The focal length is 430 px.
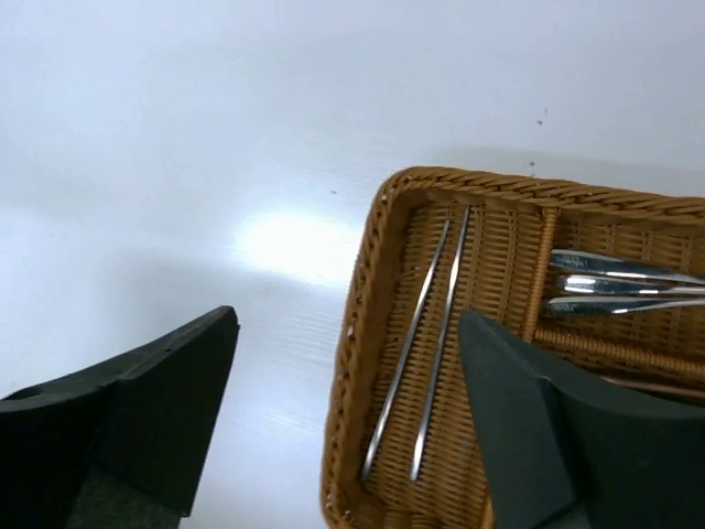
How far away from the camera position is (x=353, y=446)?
1.148 feet

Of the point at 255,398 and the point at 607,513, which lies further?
the point at 255,398

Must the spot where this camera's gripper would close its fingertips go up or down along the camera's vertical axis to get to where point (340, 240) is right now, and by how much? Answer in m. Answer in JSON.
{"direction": "up", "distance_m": 0.038}

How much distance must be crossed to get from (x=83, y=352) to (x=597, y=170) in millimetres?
544

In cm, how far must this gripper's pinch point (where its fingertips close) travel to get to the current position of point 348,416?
20.6

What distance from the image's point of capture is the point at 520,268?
1.127 feet

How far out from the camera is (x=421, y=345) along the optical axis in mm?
363

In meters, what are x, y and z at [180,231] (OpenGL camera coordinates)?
(-0.188, 0.030, -0.446)

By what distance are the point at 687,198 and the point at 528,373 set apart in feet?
0.826

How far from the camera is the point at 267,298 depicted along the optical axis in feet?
1.361

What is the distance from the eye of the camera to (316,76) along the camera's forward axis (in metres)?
0.408

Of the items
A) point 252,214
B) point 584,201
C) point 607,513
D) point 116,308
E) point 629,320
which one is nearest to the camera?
point 607,513

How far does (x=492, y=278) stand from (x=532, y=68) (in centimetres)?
17.5

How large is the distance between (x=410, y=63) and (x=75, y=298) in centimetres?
43.9

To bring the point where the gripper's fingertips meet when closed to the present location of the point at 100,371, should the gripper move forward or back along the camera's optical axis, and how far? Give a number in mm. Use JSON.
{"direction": "back", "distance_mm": 60}

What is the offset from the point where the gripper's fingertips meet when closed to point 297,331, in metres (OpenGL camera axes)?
(-0.054, -0.046, -0.255)

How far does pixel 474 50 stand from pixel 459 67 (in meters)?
0.018

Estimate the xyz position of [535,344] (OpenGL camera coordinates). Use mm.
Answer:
(122, -58, -301)

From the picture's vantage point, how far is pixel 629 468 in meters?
0.055

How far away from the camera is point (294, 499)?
0.401 meters

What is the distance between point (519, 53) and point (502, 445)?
346 mm

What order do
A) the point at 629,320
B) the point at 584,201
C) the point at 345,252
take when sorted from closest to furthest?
the point at 584,201 → the point at 629,320 → the point at 345,252

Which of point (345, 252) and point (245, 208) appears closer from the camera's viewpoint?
point (345, 252)

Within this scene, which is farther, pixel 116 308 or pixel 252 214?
pixel 116 308

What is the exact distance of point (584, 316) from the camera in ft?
1.086

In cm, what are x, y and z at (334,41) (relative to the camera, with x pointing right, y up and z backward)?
(-2.6, 20.7, -40.4)

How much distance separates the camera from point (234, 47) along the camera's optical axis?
43.5cm
